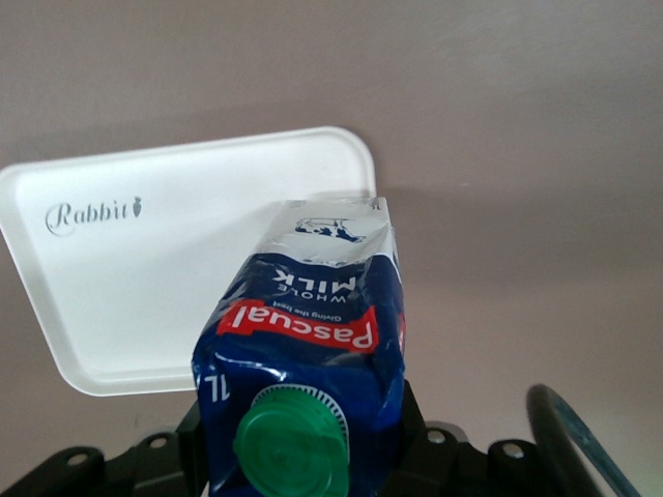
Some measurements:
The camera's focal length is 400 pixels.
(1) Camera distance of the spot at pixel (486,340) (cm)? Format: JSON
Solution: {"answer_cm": 36.3}
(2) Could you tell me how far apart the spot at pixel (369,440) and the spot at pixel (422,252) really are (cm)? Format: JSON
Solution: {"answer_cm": 24.2}
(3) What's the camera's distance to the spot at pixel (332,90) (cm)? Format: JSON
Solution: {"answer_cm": 29.4}
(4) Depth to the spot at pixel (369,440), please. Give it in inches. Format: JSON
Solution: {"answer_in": 4.2}
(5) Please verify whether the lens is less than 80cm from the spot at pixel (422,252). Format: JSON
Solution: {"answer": true}
